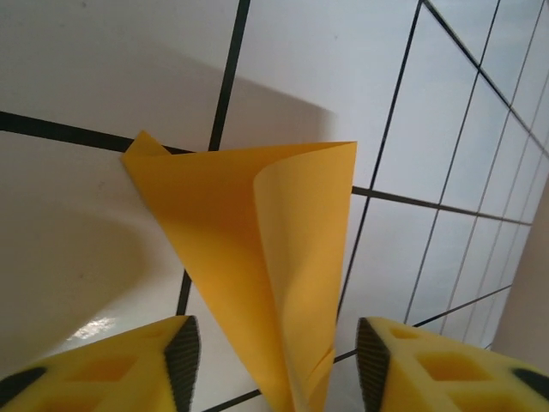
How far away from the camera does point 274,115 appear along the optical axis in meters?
0.123

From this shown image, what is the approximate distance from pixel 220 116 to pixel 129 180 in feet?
0.113

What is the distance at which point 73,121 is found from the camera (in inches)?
3.19

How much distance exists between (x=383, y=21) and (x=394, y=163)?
0.073 meters

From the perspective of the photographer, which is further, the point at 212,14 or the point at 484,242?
the point at 484,242

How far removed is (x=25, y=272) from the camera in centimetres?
8.2

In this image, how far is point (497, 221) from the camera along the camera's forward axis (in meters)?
0.382

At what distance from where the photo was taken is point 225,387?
0.141 metres

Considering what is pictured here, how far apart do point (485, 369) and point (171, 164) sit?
8.3 centimetres

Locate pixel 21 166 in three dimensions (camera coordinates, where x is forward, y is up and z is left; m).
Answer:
(0.076, 0.009, 0.057)

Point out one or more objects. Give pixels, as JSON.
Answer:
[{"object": "folded paper", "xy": [249, 240]}]

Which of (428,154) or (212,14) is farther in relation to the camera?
(428,154)

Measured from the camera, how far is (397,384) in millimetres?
65

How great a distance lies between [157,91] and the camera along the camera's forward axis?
0.304 ft

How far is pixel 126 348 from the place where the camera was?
7.3cm

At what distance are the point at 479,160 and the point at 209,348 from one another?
0.270 m

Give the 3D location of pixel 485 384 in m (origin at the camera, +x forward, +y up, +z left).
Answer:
(0.060, -0.031, -0.038)

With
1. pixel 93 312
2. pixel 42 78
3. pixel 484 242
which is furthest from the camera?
pixel 484 242
